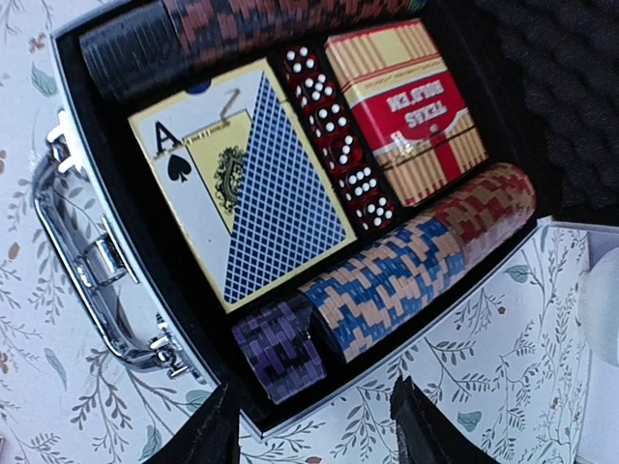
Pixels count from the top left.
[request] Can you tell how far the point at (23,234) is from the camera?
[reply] ~11.9 cm
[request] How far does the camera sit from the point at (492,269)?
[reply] ~16.1 cm
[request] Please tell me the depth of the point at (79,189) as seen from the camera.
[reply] ~12.8 cm
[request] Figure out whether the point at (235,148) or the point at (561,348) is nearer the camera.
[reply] The point at (235,148)
